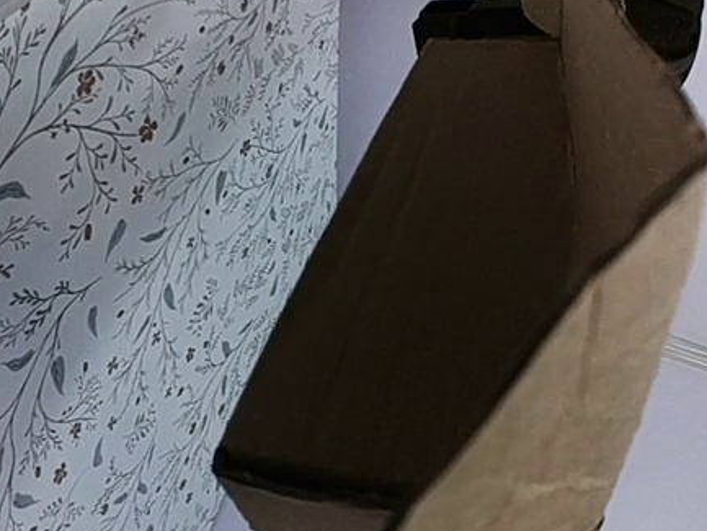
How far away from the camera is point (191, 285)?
0.50 m

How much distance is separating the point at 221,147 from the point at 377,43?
0.32m

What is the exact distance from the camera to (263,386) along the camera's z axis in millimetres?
79

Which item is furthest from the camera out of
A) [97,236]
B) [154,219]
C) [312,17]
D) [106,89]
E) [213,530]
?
[213,530]

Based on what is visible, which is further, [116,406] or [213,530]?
[213,530]

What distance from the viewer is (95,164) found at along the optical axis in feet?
1.05

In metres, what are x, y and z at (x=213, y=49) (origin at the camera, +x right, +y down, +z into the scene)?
(-0.111, -0.168, 0.406)

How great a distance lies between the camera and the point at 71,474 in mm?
369

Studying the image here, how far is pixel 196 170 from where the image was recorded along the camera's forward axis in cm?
44.8

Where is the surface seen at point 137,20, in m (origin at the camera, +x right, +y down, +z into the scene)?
(-0.136, -0.153, 0.309)

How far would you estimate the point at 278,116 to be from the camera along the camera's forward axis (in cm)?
56.9

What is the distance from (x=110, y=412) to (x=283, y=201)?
33.8 cm

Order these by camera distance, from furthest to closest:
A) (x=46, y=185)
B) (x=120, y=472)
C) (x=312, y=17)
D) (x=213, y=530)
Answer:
(x=213, y=530) > (x=312, y=17) > (x=120, y=472) > (x=46, y=185)

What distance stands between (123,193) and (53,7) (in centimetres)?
14.6

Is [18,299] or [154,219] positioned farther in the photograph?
[154,219]

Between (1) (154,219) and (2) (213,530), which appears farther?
(2) (213,530)

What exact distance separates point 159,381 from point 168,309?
7.0 centimetres

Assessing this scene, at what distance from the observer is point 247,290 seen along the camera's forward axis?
635 millimetres

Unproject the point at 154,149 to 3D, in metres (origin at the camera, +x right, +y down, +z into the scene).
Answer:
(-0.143, -0.084, 0.379)

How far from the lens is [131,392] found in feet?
1.44

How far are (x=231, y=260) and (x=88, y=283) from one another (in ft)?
0.75

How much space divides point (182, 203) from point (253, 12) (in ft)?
0.57

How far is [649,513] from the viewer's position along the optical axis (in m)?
0.73
